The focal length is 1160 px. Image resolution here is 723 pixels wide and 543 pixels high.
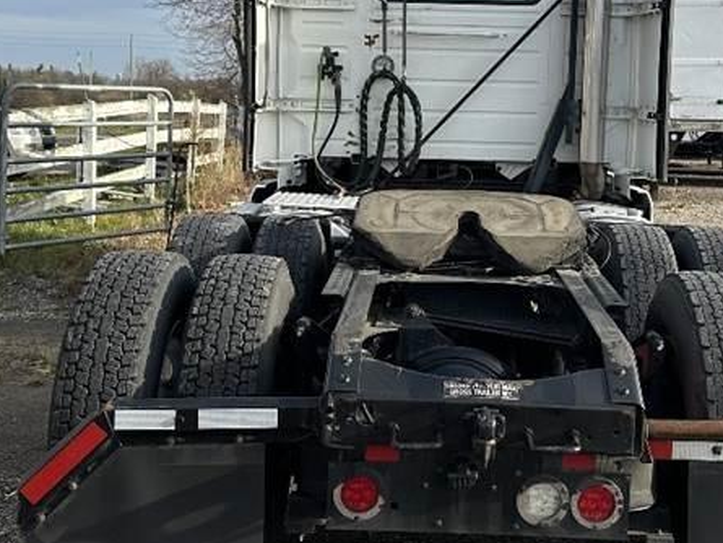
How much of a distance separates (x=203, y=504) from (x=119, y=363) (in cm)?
61

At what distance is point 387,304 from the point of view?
380cm

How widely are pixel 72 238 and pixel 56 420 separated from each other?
6444mm

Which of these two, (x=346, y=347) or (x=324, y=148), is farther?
(x=324, y=148)

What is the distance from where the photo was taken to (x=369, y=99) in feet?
20.6

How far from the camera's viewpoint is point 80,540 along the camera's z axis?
305 centimetres

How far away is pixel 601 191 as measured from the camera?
242 inches

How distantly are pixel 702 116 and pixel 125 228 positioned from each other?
9446mm

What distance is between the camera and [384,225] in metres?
4.01

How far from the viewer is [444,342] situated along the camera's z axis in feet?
11.5

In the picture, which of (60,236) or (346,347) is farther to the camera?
(60,236)

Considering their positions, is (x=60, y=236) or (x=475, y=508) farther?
(x=60, y=236)

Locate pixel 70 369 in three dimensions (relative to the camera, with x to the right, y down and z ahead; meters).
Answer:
(-0.85, 0.28, 3.48)

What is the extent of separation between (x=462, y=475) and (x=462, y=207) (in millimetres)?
1459

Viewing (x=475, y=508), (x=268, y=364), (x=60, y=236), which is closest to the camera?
(x=475, y=508)

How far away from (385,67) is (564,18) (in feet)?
3.31

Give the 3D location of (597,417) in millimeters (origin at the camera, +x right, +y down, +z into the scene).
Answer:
(568, 347, 2789)

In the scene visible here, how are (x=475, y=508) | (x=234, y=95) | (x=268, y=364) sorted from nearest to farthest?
(x=475, y=508) → (x=268, y=364) → (x=234, y=95)

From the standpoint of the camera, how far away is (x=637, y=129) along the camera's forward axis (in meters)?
6.06

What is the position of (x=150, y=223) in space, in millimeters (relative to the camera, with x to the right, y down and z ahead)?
(-1998, -470, 11151)

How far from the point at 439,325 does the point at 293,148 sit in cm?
295

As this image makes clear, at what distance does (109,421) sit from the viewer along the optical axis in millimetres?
2981

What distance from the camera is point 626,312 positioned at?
3846 millimetres
